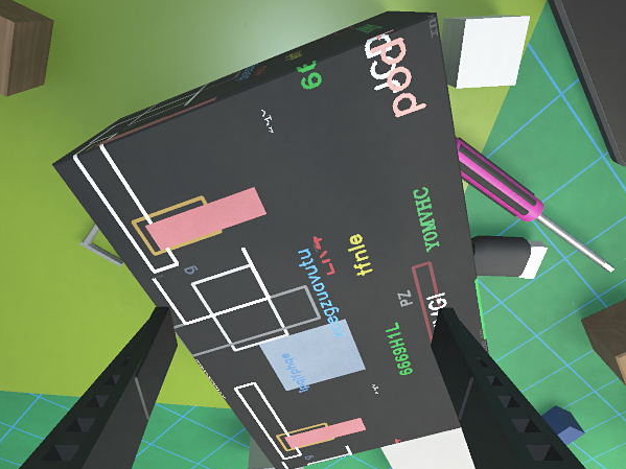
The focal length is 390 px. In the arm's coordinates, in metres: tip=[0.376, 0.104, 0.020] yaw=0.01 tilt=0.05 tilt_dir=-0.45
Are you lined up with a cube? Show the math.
Cube: at (483, 49)
Where the gripper would land: (302, 283)
Gap right in the picture ≈ 0.079 m
Gap up in the picture ≈ 0.089 m
Picture right, in the arm's axes = (cos(yaw), sin(yaw)) = (cos(0.01), sin(0.01)) = (1.000, 0.010)
Picture up, in the arm's axes = (-sin(yaw), cos(yaw)) = (-0.010, 1.000)
Move = gap right · picture right + gap up · picture up = 0.079 · (1.000, 0.010) + 0.089 · (-0.010, 1.000) = (0.078, 0.090) m
Target = tip + move = (0.376, 0.104) + (0.078, 0.090) = (0.454, 0.194) m
Distance to move = √(0.078² + 0.090²) = 0.119 m
Lined up (within 0.02 m)? 0.119 ≥ 0.02, so no
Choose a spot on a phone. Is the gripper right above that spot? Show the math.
Phone: at (625, 49)
Where the gripper would land: (302, 283)
Gap right in the picture ≈ 0.157 m
Gap up in the picture ≈ 0.087 m
Picture right, in the arm's axes = (cos(yaw), sin(yaw)) = (cos(0.01), sin(0.01)) = (1.000, 0.010)
Picture up, in the arm's axes = (-sin(yaw), cos(yaw)) = (-0.010, 1.000)
Move = gap right · picture right + gap up · picture up = 0.157 · (1.000, 0.010) + 0.087 · (-0.010, 1.000) = (0.156, 0.089) m
Target = tip + move = (0.376, 0.104) + (0.156, 0.089) = (0.532, 0.193) m
Distance to move = √(0.156² + 0.089²) = 0.180 m
Lined up (within 0.02 m)? 0.180 ≥ 0.02, so no
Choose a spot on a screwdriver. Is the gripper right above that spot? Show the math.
Screwdriver: at (513, 195)
Where the gripper would land: (302, 283)
Gap right in the picture ≈ 0.119 m
Gap up in the picture ≈ 0.016 m
Picture right, in the arm's axes = (cos(yaw), sin(yaw)) = (cos(0.01), sin(0.01)) = (1.000, 0.010)
Picture up, in the arm's axes = (-sin(yaw), cos(yaw)) = (-0.010, 1.000)
Move = gap right · picture right + gap up · picture up = 0.119 · (1.000, 0.010) + 0.016 · (-0.010, 1.000) = (0.119, 0.017) m
Target = tip + move = (0.376, 0.104) + (0.119, 0.017) = (0.495, 0.121) m
Distance to move = √(0.119² + 0.017²) = 0.120 m
Lined up (within 0.02 m)? 0.120 ≥ 0.02, so no
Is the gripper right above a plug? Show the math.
Plug: at (507, 256)
Where the gripper would land: (302, 283)
Gap right in the picture ≈ 0.126 m
Gap up in the picture ≈ -0.023 m (as if seen from straight overhead; perspective puts the point's pixel above the landing spot)
Picture right, in the arm's axes = (cos(yaw), sin(yaw)) = (cos(0.01), sin(0.01)) = (1.000, 0.010)
Picture up, in the arm's axes = (-sin(yaw), cos(yaw)) = (-0.010, 1.000)
Move = gap right · picture right + gap up · picture up = 0.126 · (1.000, 0.010) + (-0.023) · (-0.010, 1.000) = (0.126, -0.022) m
Target = tip + move = (0.376, 0.104) + (0.126, -0.022) = (0.502, 0.082) m
Distance to move = √(0.126² + (-0.022)²) = 0.128 m
Lined up (within 0.02 m)? 0.128 ≥ 0.02, so no
